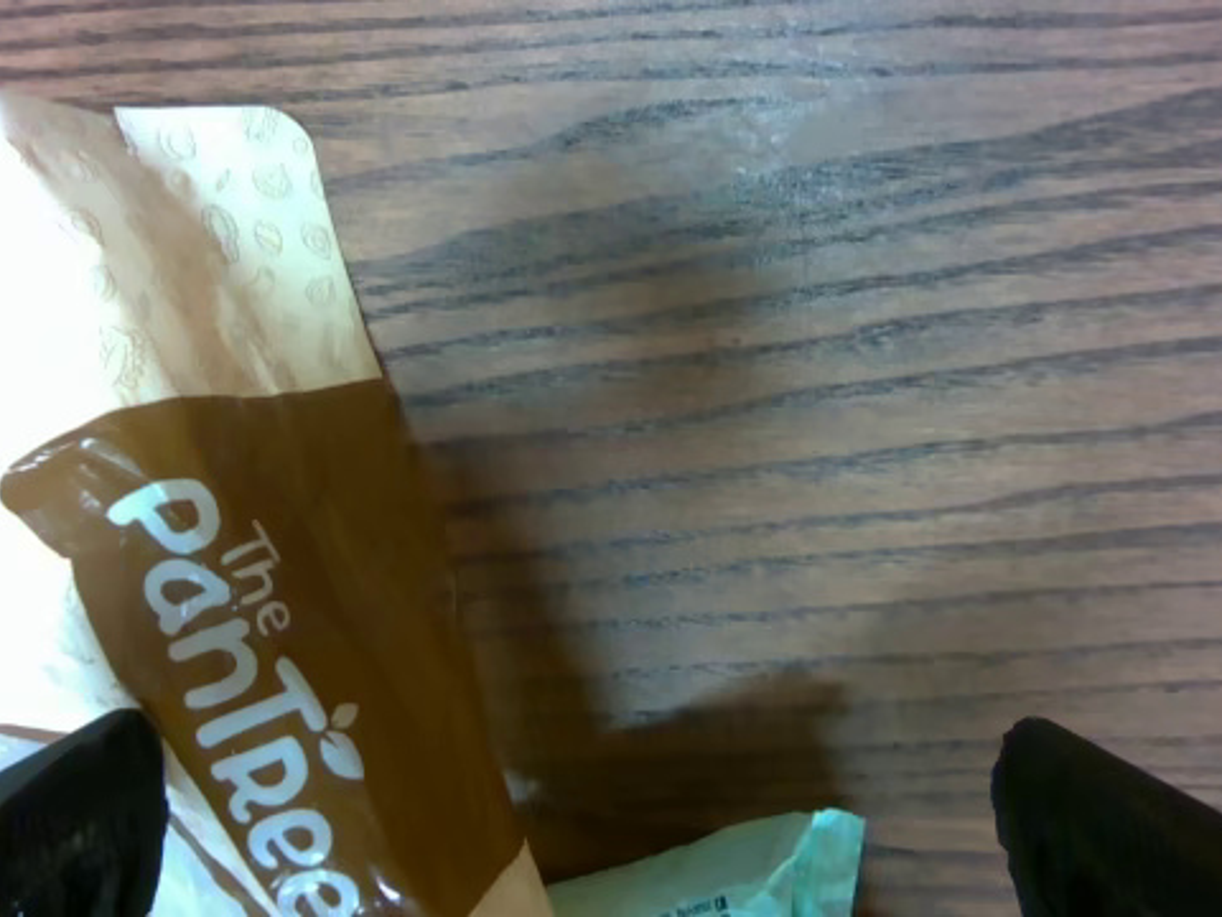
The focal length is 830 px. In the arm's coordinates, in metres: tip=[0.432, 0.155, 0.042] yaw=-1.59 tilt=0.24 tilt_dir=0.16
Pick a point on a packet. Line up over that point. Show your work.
Packet: at (118, 518)
Going straight down, the gripper lands at: (613, 604)
Gap right in the image ≈ -0.052 m
Gap up in the image ≈ 0.029 m
Image right, in the arm's axes = (cos(yaw), sin(yaw)) = (cos(-1.59), sin(-1.59)) = (-0.019, -1.000)
Image up, in the arm's axes = (-sin(yaw), cos(yaw)) = (1.000, -0.019)
Move = gap right × image right + gap up × image up = -0.052 × (-0.019, -1.000) + 0.029 × (1.000, -0.019) = (0.030, 0.051) m
Goal = tip + move = (0.432, 0.155) + (0.030, 0.051) = (0.462, 0.206) m
Length of the move = √(0.030² + 0.051²) = 0.059 m
Lined up already (within 0.02 m)? 0.059 ≥ 0.02, so no
